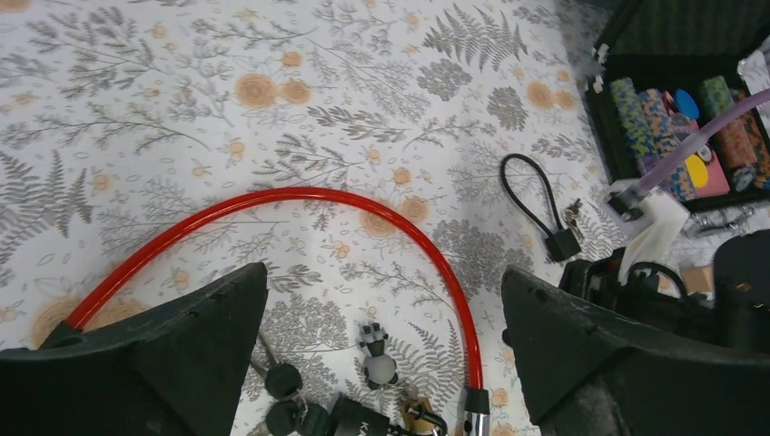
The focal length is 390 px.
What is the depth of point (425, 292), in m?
0.403
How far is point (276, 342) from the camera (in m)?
0.349
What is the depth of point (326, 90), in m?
0.424
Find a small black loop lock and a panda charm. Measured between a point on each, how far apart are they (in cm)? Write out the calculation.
Small black loop lock: pixel (561, 243), depth ≈ 44.8 cm
Panda charm: pixel (377, 352), depth ≈ 36.2 cm
Difference across the image ≈ 23.1 cm
Depth difference = 44.8 - 36.2 = 8.6 cm
Straight-line distance = √(difference across the image² + depth difference²) = √(23.1² + 8.6²) = 24.6 cm
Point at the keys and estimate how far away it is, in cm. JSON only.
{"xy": [282, 382], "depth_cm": 33.3}
